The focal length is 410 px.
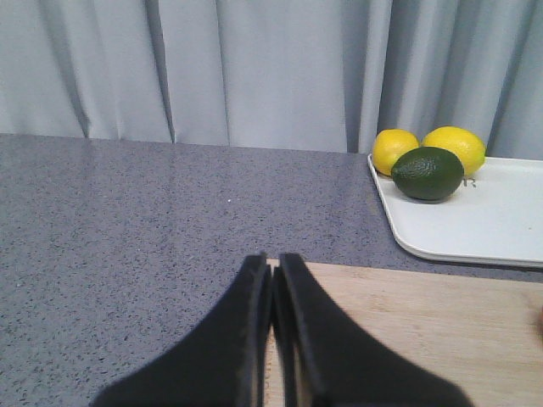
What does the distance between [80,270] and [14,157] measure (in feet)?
1.042

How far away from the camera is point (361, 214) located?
19.45 inches

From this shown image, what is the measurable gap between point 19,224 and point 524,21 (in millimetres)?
708

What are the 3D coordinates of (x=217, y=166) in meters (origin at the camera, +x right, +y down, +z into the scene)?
(-0.079, -0.026, 0.601)

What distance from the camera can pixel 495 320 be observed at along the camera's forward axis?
324 mm

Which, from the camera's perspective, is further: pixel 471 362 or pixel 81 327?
pixel 81 327

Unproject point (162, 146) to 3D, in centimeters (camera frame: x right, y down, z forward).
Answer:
(-17.5, -6.1, 66.3)

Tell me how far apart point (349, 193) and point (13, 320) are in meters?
0.382

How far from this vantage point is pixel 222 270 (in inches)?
15.30

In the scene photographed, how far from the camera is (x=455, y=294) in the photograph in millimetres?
348

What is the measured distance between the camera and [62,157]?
24.01 inches

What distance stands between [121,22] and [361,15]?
13.29 inches

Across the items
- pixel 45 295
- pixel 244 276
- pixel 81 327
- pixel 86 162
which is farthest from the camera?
pixel 86 162

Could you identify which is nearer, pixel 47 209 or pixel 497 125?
pixel 47 209

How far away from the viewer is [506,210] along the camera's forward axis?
1.672ft

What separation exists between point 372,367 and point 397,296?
298 mm

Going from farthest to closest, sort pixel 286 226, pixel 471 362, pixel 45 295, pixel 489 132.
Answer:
pixel 489 132 → pixel 286 226 → pixel 45 295 → pixel 471 362

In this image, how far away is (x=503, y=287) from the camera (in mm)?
360

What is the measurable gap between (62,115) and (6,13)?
158 mm

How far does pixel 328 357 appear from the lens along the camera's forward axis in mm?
68

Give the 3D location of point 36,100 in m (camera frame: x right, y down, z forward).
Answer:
(-0.366, -0.131, 0.652)

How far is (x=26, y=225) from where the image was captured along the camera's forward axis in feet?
1.465

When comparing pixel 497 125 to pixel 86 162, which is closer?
pixel 86 162
